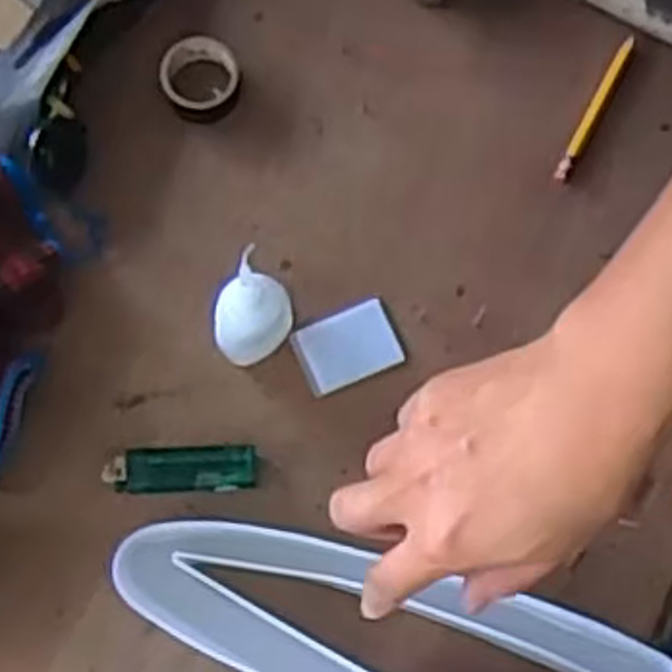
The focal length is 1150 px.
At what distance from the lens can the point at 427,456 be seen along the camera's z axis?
46.9cm

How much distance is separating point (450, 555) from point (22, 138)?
1.120 ft

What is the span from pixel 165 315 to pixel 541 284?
0.692ft

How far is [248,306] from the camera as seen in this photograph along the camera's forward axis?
0.576 metres

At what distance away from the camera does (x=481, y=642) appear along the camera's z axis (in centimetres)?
58.4

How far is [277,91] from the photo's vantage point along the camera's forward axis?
675mm

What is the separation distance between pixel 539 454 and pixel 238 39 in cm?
35.4

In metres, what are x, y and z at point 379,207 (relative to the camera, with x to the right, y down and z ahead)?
(0.024, -0.072, 0.660)

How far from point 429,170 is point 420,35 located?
8.6 cm

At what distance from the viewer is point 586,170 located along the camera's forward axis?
67.3cm

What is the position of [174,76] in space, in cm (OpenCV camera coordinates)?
(-9.2, -14.7, 66.8)

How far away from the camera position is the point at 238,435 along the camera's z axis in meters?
0.623

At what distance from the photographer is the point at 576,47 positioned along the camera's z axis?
27.02 inches

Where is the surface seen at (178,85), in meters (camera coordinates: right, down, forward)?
(-0.090, -0.141, 0.668)

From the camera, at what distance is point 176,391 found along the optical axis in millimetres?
631

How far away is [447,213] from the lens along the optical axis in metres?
0.660

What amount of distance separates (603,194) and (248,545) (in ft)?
0.942

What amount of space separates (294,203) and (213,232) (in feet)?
0.160
